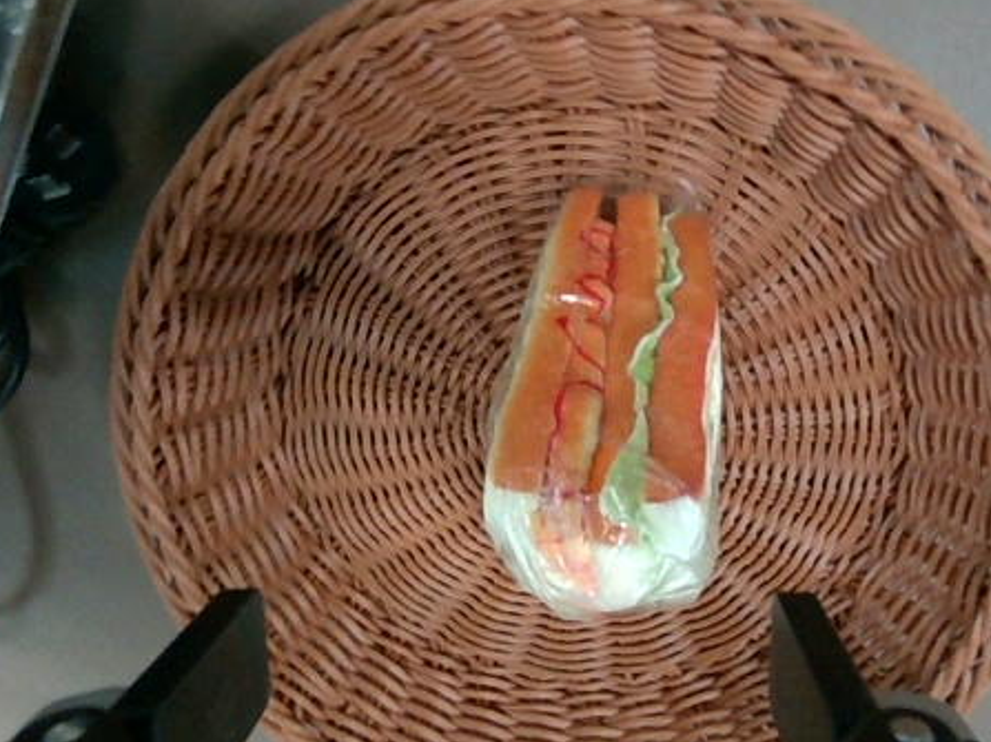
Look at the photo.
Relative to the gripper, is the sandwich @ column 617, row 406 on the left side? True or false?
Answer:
false
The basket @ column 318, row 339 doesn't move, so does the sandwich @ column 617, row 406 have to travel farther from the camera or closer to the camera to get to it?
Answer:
farther
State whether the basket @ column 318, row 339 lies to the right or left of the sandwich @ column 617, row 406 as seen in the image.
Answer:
left
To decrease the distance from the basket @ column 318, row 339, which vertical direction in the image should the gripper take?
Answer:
up
